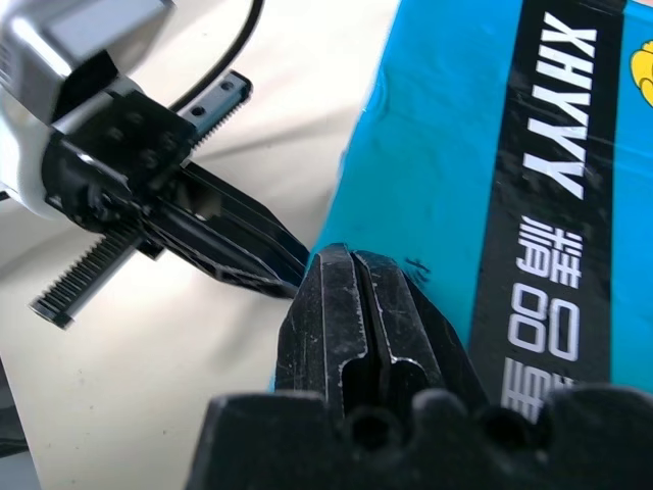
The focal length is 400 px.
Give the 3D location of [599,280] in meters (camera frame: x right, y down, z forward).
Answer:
(0.069, 0.009, 0.100)

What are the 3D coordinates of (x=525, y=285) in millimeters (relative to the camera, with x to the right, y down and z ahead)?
(49, 10, 98)

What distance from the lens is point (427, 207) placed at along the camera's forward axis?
10.4cm

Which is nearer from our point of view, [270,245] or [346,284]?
[346,284]

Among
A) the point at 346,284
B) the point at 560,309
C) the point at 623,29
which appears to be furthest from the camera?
the point at 623,29

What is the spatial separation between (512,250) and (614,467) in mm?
70

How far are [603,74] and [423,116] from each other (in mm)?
62

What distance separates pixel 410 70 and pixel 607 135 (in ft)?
0.198

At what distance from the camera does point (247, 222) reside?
135mm

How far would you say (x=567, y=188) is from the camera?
0.110 metres

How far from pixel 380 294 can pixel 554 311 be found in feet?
0.172

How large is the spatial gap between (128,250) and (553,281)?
0.427 ft

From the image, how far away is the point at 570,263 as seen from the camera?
101 mm

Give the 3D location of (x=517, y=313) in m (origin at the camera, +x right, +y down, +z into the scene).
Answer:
(0.046, 0.017, 0.095)

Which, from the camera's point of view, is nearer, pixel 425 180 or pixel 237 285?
pixel 425 180

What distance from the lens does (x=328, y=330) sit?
0.198 ft

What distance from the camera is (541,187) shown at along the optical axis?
110mm

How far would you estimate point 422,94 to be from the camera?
117 mm

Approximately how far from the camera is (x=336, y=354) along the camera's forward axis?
0.185ft

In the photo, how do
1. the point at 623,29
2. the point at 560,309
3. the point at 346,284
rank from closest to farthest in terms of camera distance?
the point at 346,284, the point at 560,309, the point at 623,29

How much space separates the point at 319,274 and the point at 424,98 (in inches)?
2.78

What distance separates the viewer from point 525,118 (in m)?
0.118

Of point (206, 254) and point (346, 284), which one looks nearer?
point (346, 284)
